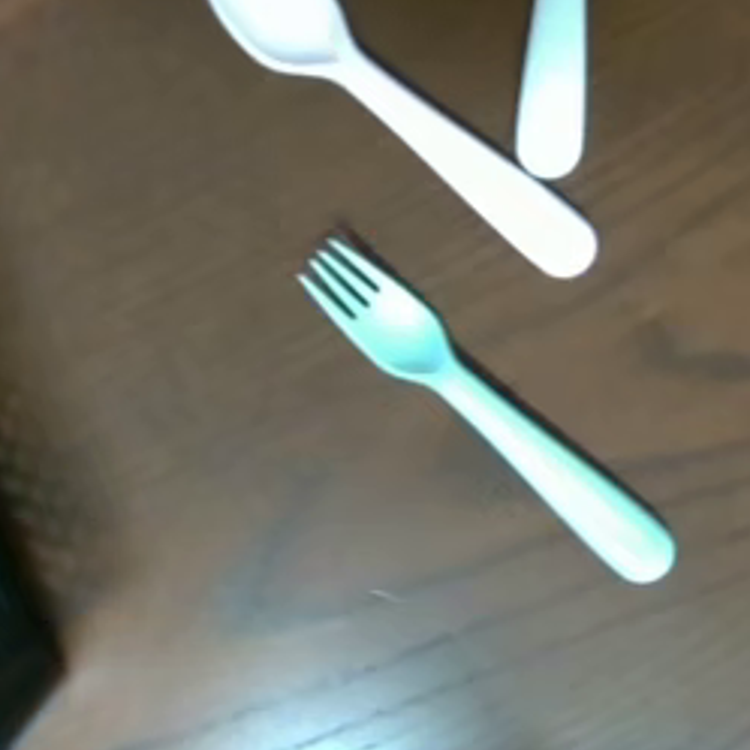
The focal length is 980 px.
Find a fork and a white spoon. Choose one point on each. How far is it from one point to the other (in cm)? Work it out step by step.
Fork: pixel (396, 329), depth ≈ 33.2 cm
White spoon: pixel (275, 4), depth ≈ 32.0 cm
Difference in the image plane ≈ 11.3 cm
Depth difference = 33.2 − 32.0 = 1.2 cm
Straight-line distance = √(difference in the image plane² + depth difference²) = √(11.3² + 1.2²) = 11.4 cm
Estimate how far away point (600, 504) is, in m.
0.339
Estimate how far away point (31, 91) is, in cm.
32.9
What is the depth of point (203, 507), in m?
0.341
